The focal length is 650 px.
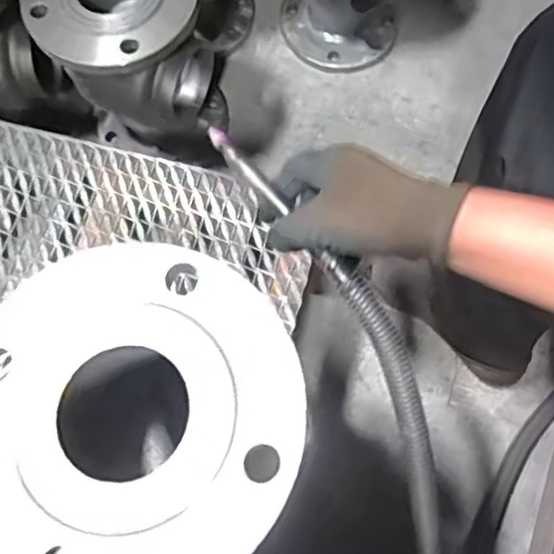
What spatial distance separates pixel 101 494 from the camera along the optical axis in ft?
1.027

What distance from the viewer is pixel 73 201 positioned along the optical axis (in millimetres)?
673

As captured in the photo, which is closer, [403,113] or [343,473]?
[343,473]

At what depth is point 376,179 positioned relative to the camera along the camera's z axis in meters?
0.447

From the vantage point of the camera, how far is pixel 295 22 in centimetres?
94.0

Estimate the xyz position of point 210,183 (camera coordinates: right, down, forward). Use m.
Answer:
(-0.068, -0.098, 0.666)

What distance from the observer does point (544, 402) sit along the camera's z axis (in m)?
0.774

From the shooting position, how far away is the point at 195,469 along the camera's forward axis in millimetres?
315

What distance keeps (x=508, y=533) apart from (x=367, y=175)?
51.5cm

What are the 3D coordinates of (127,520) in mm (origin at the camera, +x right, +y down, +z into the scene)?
(-68, 112, 309)

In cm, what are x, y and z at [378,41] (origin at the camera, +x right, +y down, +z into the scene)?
(15.0, -34.8, 92.5)

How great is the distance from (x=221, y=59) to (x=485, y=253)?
62.9 centimetres

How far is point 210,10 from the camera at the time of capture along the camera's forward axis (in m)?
0.953

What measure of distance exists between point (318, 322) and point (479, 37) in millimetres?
500

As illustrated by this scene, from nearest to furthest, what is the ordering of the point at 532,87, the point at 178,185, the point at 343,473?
the point at 532,87, the point at 178,185, the point at 343,473

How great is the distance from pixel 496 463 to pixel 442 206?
45.4cm

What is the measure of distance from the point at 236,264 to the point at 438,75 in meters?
0.477

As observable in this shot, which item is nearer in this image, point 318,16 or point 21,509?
point 21,509

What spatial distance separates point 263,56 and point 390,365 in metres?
0.615

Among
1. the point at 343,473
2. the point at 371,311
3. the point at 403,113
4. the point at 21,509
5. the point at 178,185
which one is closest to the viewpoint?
the point at 21,509

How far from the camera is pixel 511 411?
78.2cm

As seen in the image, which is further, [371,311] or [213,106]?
[213,106]

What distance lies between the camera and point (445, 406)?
79.4cm
